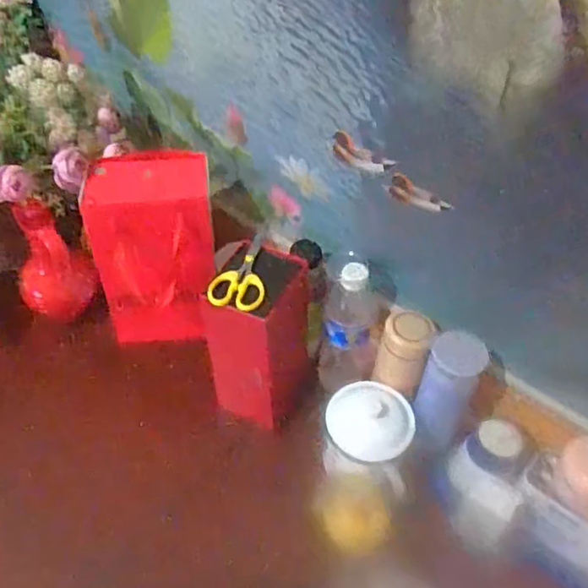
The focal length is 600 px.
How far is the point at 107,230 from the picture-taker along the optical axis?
73.2cm

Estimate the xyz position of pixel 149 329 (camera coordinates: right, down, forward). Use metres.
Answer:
(-0.210, 0.052, 0.881)

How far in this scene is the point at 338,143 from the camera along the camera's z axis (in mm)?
617

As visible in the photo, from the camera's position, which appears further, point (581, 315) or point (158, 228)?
point (158, 228)

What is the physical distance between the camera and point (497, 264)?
0.616 meters

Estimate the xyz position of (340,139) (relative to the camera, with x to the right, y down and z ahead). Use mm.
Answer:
(47, -156, 612)

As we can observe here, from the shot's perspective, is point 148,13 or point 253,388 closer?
point 148,13

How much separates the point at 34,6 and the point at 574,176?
2.641 feet

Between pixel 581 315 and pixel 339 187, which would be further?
pixel 339 187

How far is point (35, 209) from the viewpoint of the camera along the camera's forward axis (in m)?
0.813

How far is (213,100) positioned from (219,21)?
0.118m

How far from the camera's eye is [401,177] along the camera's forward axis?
60.0 cm

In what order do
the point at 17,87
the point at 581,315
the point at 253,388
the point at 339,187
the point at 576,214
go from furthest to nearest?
the point at 253,388, the point at 17,87, the point at 339,187, the point at 581,315, the point at 576,214

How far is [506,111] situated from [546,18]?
7.8 centimetres

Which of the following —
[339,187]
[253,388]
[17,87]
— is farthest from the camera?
[253,388]

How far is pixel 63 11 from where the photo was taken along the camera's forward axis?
0.847 m

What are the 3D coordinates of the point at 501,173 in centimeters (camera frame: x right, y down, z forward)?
(18.2, -10.6, 52.9)

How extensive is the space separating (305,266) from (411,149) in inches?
8.23

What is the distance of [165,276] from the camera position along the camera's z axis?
804mm

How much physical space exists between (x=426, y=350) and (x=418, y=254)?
10.7 cm

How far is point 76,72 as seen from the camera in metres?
0.782

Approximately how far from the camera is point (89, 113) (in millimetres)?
815

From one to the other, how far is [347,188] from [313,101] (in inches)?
4.14
